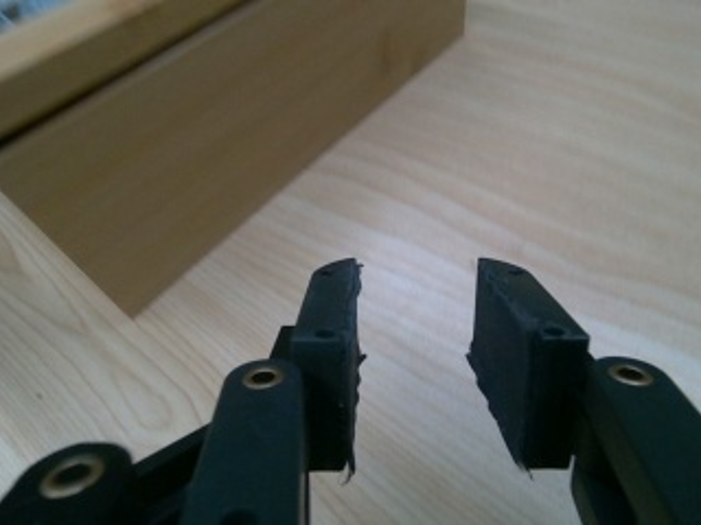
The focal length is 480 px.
Depth of point (x=161, y=219) from the viewer? -> approximately 167 millimeters
Tell me the distance from the viewpoint to point (x=108, y=156). -> approximately 143 millimeters
What's the camera's distance to point (x=18, y=180)? -> approximately 128 millimeters
Which is further off, point (x=174, y=377) or point (x=533, y=31)? -> point (x=533, y=31)
What's the z-distance of point (x=12, y=348) from the camera? -> approximately 177 millimeters
